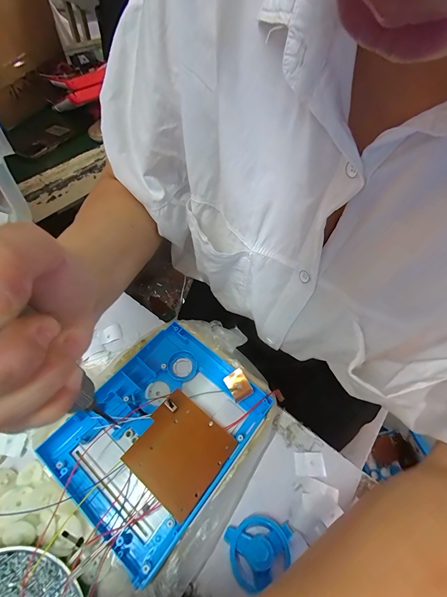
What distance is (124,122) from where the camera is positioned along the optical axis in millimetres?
261

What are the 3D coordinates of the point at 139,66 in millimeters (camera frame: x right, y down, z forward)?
(-71, -194, 234)

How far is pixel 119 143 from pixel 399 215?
0.25m

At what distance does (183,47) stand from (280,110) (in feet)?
0.28

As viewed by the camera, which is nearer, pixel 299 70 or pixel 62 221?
pixel 299 70

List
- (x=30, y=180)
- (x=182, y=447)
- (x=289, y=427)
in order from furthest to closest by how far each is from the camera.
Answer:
(x=30, y=180), (x=289, y=427), (x=182, y=447)

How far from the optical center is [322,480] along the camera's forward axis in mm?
265

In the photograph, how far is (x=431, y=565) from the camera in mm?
142

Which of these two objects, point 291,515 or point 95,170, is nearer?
point 291,515

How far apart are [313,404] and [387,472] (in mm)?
611

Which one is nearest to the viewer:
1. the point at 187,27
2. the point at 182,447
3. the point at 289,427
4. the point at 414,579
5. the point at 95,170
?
the point at 414,579

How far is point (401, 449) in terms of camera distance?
32.82 inches

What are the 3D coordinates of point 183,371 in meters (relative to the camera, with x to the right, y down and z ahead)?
(-0.042, 0.076, 0.289)

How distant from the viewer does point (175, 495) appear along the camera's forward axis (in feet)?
0.72

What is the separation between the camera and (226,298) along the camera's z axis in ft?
1.10

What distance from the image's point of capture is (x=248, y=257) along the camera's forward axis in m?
0.25

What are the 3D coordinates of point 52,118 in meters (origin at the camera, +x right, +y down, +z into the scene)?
(-0.402, -0.423, 0.656)

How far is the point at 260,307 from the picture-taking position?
0.27m

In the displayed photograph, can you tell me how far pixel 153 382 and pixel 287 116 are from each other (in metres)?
0.25

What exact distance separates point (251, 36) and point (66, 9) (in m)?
1.80

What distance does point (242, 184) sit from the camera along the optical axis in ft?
0.74

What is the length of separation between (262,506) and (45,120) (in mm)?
840

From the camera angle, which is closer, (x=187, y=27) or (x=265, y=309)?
(x=187, y=27)
